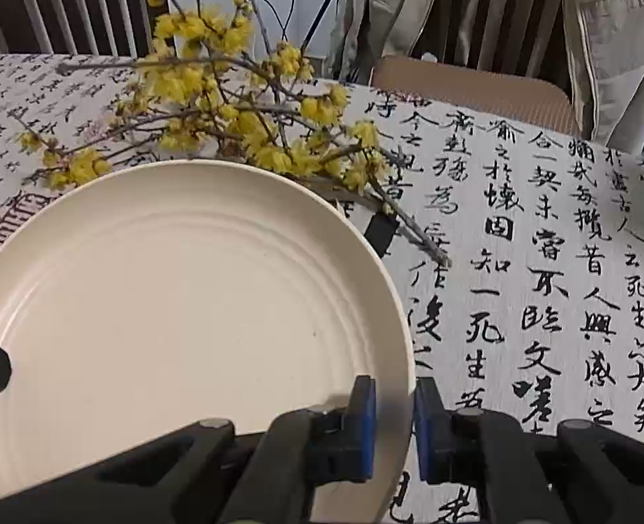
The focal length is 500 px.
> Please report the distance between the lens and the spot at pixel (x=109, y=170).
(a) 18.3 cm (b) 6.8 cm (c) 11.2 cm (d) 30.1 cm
(d) 30.1 cm
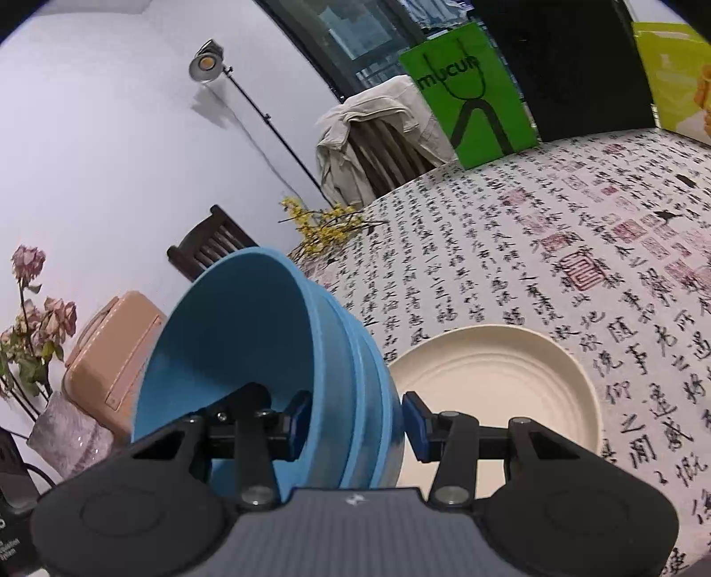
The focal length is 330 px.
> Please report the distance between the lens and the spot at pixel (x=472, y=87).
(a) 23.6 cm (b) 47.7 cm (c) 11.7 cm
(b) 47.7 cm
